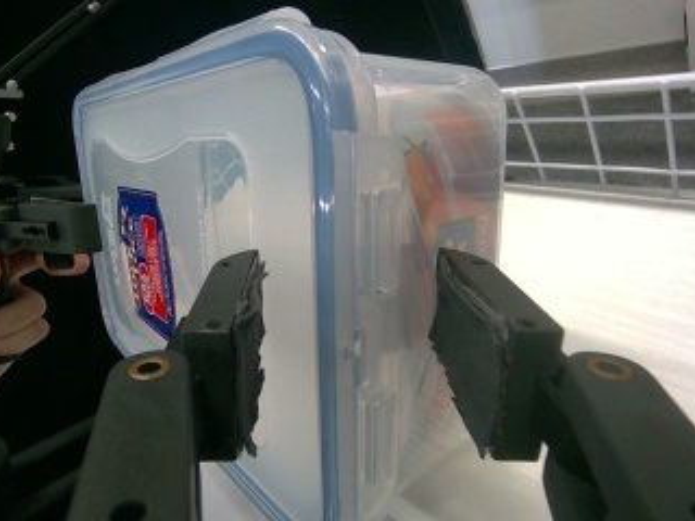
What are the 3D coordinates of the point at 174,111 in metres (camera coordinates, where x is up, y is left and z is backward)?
(0.053, 0.061, -0.162)

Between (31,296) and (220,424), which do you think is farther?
(31,296)

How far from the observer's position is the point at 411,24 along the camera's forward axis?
1406 millimetres

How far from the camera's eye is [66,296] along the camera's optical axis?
1.13 meters

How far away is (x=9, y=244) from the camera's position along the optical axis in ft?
0.73

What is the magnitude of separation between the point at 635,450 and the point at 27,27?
1238mm

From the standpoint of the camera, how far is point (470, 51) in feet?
5.84

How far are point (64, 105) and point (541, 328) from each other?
1220mm

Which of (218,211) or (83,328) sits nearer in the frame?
(218,211)

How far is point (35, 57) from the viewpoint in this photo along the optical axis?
3.121 feet

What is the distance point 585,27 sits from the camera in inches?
61.18

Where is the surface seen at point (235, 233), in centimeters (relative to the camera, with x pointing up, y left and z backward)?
(0.8, 3.4, -14.3)

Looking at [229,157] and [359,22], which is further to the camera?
[359,22]

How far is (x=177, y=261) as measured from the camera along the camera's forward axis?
0.19 meters

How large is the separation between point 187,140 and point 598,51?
69.77 inches

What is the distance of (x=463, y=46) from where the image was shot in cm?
174.9

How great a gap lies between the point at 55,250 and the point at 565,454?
233 mm

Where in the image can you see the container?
(283,250)
